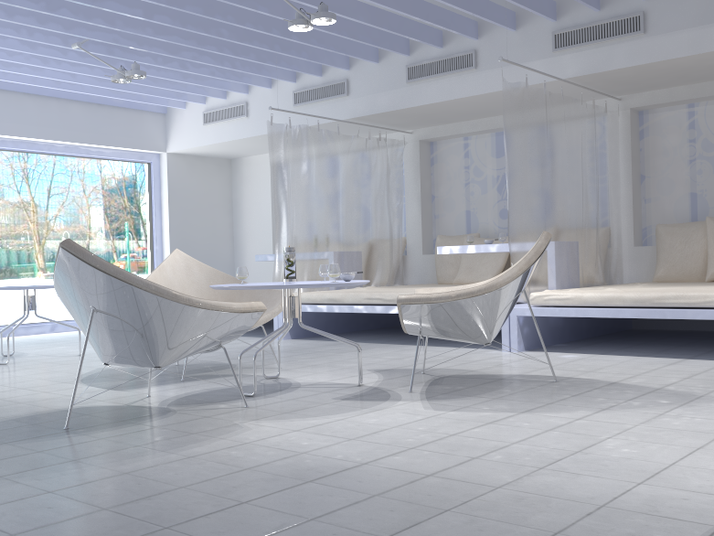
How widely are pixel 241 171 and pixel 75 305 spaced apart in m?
6.84

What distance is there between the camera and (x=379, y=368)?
482 cm

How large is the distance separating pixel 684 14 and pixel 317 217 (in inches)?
132

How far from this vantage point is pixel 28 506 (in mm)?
2147

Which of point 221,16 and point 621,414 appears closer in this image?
point 621,414

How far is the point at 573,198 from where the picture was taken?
628cm

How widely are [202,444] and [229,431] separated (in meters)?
0.24

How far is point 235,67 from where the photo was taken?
7.47 m

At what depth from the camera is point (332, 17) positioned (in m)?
5.32

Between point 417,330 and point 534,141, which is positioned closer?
point 417,330

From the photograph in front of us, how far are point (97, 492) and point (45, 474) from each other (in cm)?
32

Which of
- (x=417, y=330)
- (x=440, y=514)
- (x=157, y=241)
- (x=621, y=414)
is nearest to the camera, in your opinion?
(x=440, y=514)

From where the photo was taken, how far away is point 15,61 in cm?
693

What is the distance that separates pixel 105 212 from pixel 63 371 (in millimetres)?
6118

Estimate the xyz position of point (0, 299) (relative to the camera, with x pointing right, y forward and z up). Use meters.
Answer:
(-4.30, 9.70, -0.38)

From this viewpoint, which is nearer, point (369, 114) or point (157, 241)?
point (369, 114)

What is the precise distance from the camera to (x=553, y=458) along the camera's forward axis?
252 cm

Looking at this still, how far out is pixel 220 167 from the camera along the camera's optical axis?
10087 millimetres

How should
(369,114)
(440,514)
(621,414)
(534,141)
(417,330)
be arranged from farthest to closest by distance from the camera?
(369,114) → (534,141) → (417,330) → (621,414) → (440,514)

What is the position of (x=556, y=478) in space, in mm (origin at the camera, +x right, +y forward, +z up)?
(559, 2285, -592)

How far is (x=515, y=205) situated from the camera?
5.59 meters

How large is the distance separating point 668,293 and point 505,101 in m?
1.65

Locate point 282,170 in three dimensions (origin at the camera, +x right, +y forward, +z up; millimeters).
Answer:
(-636, 6944, 835)
